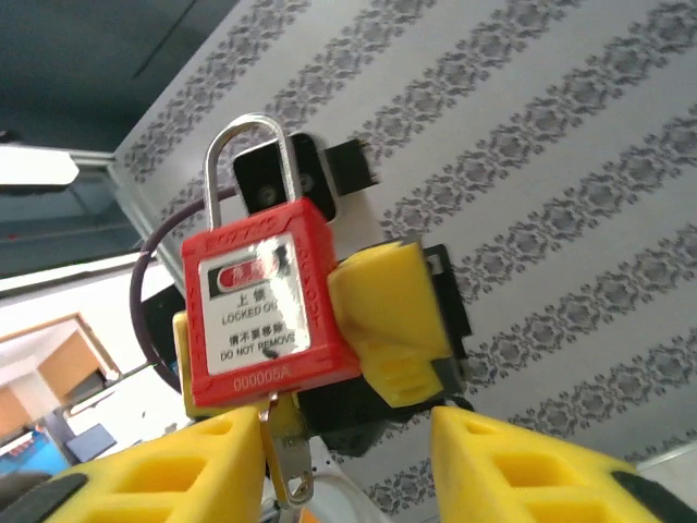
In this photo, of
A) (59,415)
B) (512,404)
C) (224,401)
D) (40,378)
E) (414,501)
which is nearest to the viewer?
(224,401)

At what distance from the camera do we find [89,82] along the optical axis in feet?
11.190

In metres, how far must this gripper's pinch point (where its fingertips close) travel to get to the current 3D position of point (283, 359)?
0.022

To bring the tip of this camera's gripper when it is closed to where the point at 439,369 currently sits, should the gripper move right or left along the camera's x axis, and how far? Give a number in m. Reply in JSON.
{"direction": "right", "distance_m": 0.026}

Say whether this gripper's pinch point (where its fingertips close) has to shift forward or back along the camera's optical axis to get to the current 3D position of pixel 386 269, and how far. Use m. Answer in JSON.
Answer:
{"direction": "forward", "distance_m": 0.024}

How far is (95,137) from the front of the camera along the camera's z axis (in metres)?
3.708

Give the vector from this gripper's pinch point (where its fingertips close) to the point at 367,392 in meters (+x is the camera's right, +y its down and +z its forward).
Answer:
(0.007, 0.015, 0.075)

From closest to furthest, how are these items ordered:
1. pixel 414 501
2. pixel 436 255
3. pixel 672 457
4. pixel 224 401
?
pixel 224 401 → pixel 436 255 → pixel 672 457 → pixel 414 501

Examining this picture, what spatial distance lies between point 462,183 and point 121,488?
66.2 cm

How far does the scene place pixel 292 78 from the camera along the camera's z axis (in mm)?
711

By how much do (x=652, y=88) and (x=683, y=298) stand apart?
0.296 metres

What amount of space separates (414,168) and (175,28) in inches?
145.86

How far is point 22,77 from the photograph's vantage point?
9.899 ft

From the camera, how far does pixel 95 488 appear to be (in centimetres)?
6.0

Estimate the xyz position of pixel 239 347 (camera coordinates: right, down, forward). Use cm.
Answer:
(-2.7, 2.0, 10.6)

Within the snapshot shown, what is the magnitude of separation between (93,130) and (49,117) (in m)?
0.356

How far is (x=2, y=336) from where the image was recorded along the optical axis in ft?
12.961

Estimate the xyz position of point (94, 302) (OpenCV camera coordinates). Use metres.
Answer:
(-2.806, 0.399, 4.684)

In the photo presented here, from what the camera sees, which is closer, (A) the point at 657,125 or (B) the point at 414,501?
(A) the point at 657,125

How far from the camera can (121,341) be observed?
15.242ft

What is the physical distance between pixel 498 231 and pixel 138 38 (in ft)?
12.288

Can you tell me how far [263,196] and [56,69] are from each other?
3.890 m

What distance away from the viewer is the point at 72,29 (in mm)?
2970

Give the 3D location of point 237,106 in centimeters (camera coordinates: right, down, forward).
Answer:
(-19.5, -28.1, 74.9)

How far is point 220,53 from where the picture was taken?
73.8 cm

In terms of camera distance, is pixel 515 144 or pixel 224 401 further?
pixel 515 144

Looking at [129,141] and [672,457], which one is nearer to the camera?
[672,457]
